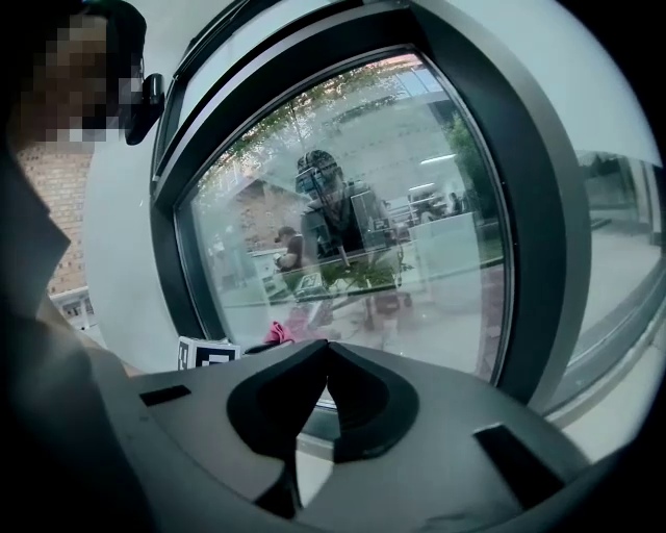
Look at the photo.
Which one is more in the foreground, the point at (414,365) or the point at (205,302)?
point at (414,365)
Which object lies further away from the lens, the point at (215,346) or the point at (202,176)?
point at (202,176)
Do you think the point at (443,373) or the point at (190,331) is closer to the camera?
point at (443,373)
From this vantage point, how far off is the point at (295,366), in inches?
2.7
